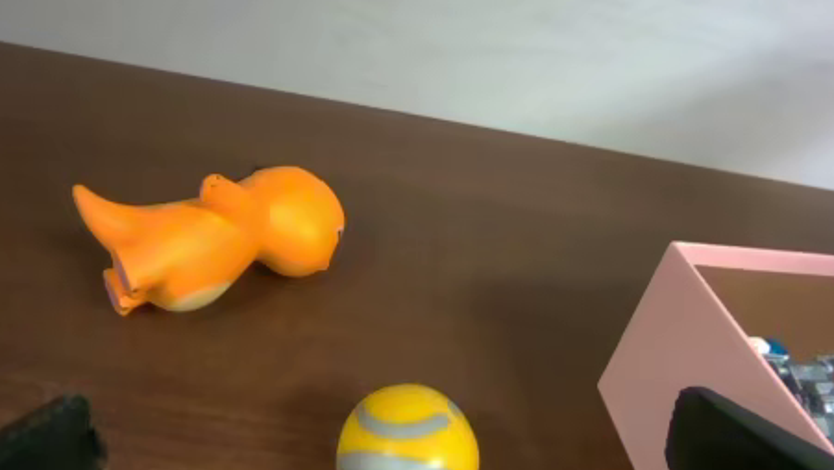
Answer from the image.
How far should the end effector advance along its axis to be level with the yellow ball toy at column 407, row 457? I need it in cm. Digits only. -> 9.1
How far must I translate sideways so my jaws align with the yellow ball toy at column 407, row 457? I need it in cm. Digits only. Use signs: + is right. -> 0.7
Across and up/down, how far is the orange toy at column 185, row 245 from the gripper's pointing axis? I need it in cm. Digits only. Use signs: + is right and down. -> (-10.4, 7.8)
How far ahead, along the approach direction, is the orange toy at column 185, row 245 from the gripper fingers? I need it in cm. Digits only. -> 19.6
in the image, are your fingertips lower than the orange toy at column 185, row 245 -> yes
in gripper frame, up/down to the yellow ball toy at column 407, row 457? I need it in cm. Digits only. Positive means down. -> 11.0
